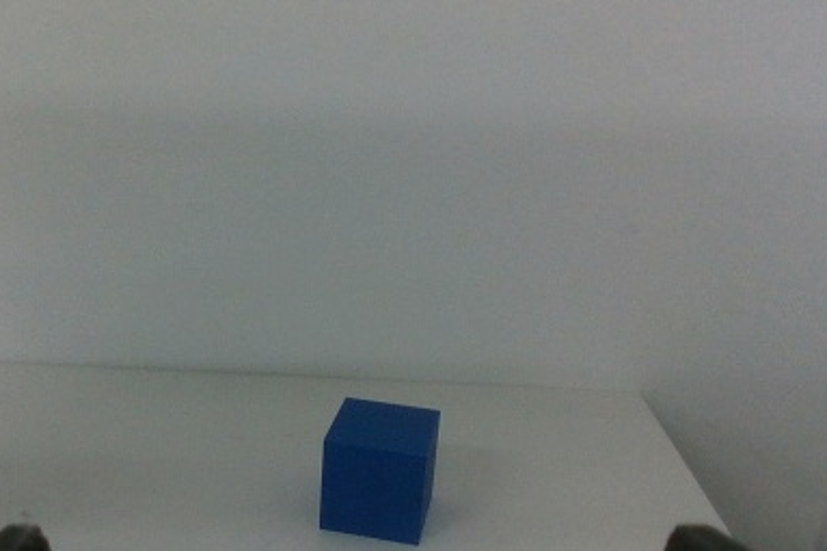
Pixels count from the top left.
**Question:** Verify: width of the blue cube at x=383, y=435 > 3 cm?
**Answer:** Yes

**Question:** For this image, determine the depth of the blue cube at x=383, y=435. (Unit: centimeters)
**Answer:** About 46.8 cm

